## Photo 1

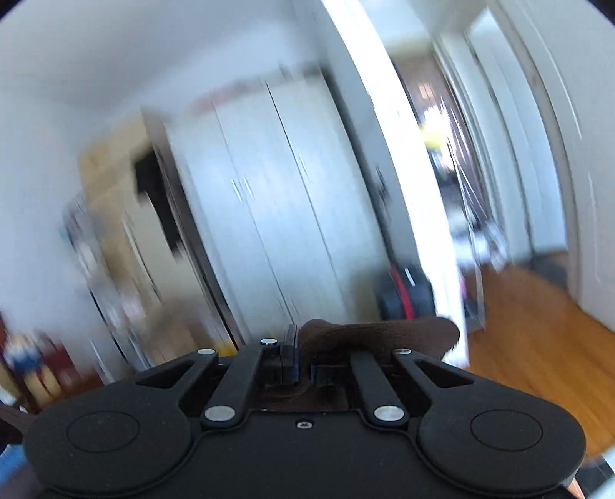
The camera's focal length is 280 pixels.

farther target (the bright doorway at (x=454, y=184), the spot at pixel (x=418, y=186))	bright doorway at (x=454, y=184)
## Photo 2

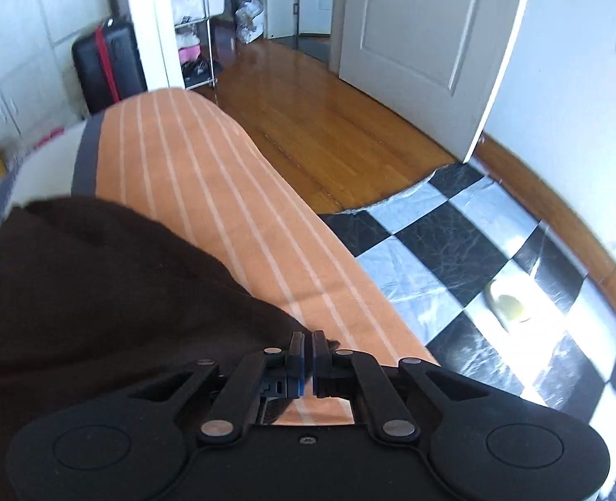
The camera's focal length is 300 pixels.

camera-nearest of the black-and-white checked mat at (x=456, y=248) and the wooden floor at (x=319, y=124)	black-and-white checked mat
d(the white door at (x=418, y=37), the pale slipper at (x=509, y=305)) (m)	1.0
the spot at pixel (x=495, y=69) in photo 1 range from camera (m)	1.4
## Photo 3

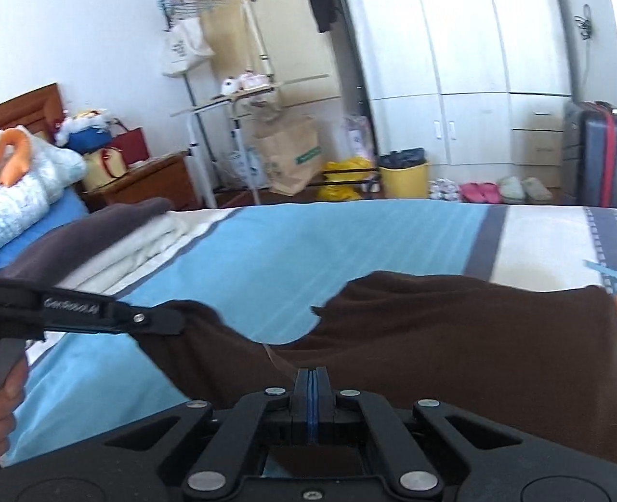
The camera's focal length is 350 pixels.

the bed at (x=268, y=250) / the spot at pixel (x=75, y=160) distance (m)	0.6
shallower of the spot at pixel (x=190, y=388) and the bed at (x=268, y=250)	spot at pixel (x=190, y=388)
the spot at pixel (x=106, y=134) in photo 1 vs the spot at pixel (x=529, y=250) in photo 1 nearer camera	spot at pixel (x=106, y=134) in photo 1
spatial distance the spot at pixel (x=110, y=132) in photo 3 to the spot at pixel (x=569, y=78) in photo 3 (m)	2.1
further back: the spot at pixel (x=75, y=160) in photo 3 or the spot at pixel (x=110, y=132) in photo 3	spot at pixel (x=110, y=132) in photo 3
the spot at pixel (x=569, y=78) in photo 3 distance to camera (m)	1.2
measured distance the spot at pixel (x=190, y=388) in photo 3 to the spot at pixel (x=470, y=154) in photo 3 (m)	1.7
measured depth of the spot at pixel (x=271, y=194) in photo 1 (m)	1.6
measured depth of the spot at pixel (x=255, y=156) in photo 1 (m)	1.6
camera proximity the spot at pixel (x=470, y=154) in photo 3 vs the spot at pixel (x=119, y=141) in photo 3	spot at pixel (x=119, y=141) in photo 3
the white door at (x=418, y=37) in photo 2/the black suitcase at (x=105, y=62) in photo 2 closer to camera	black suitcase
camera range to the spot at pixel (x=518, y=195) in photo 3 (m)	1.4
